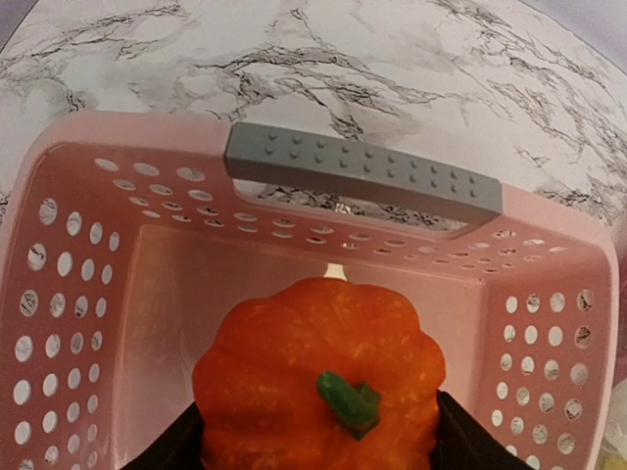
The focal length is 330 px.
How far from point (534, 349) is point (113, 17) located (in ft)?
1.102

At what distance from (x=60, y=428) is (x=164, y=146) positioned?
0.113 meters

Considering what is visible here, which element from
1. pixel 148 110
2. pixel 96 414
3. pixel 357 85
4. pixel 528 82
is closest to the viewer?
pixel 96 414

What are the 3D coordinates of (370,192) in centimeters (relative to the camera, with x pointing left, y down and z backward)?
(-1.4, -1.3, -8.9)

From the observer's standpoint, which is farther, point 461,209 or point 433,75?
point 433,75

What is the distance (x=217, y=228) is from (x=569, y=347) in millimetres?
161

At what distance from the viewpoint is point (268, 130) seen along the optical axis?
0.268 ft

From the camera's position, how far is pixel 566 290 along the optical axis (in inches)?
4.41

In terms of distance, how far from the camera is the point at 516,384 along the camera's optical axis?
0.422 feet

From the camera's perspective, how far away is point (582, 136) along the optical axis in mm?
216

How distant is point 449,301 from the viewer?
16.4 centimetres

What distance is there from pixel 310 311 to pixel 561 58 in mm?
356

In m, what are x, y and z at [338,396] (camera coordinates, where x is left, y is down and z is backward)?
(-0.004, 0.035, -0.070)

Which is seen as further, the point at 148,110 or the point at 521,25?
the point at 521,25

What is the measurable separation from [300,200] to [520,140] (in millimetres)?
166

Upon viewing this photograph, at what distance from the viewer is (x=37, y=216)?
0.250 ft

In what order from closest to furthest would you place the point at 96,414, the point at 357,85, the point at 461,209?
1. the point at 461,209
2. the point at 96,414
3. the point at 357,85

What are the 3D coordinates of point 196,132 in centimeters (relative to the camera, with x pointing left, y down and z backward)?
(3.2, -2.8, -7.9)

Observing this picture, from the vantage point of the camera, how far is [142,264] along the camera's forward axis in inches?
5.80

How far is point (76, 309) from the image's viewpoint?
0.335ft

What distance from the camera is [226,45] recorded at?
180mm

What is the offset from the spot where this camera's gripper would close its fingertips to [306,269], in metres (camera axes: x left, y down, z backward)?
(0.007, -0.040, -0.066)

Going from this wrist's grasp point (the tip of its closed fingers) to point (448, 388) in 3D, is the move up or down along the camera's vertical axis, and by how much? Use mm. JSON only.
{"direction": "down", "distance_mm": 24}

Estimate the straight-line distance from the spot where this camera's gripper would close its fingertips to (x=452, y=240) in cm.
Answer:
7.5

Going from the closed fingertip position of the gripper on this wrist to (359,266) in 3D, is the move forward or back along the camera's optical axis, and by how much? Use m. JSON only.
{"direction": "forward", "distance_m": 0.068}

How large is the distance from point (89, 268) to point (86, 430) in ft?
0.238
